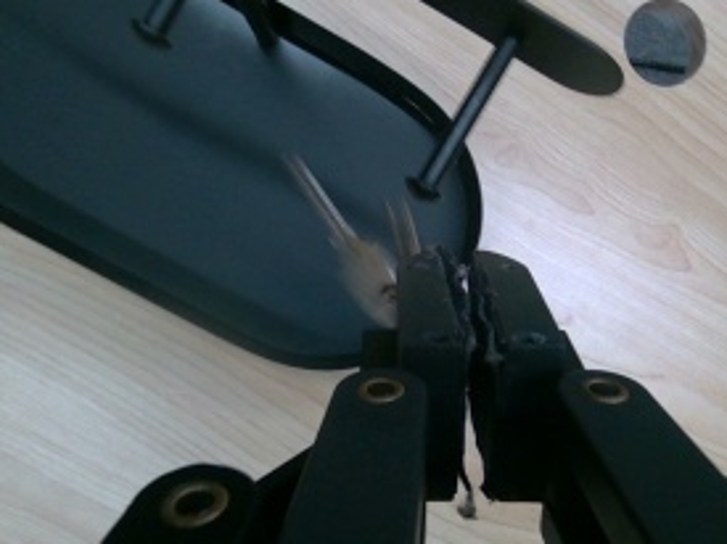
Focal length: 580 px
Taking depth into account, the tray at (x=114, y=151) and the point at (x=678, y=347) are 32.4 cm apart.
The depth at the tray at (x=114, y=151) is 30.1 cm.
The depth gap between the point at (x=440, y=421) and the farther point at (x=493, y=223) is 23.0 cm.
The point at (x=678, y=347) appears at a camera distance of 31.6 cm.
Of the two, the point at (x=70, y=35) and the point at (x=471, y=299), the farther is the point at (x=70, y=35).
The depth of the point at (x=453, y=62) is 30.8 cm.
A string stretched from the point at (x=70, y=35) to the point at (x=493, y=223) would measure 23.7 cm.
